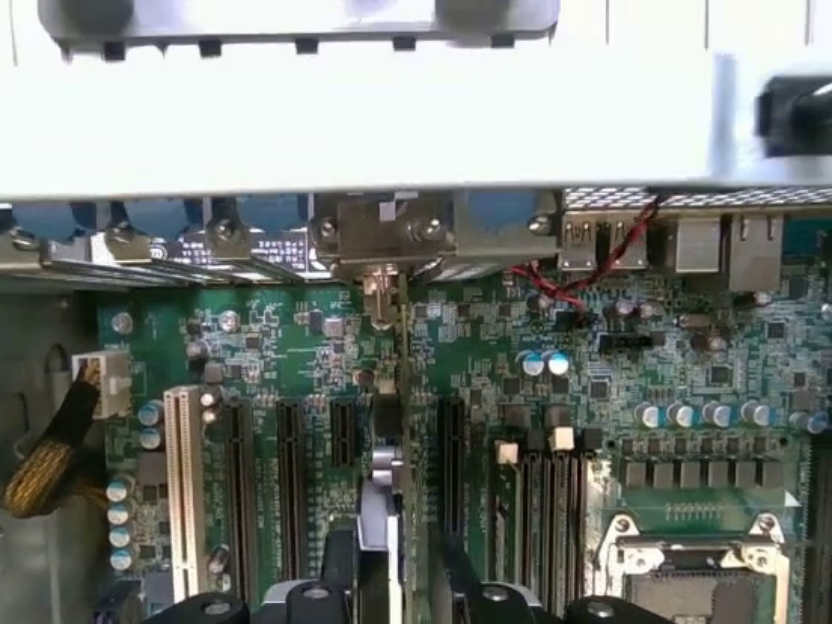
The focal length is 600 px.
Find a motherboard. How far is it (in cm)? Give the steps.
Position in the image: (612, 445)
Opposite edges: (107, 513), (812, 446)
Size in the image = √((812 - 107)² + (513 - 446)²) = 708 px
True size ≈ 27.3 cm
Depth = focal length · true size / size in the image = 600 · 27.3 / 708 = 23.1 cm
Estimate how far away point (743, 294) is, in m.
0.217
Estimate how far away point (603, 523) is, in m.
0.231
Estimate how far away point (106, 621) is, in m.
0.214
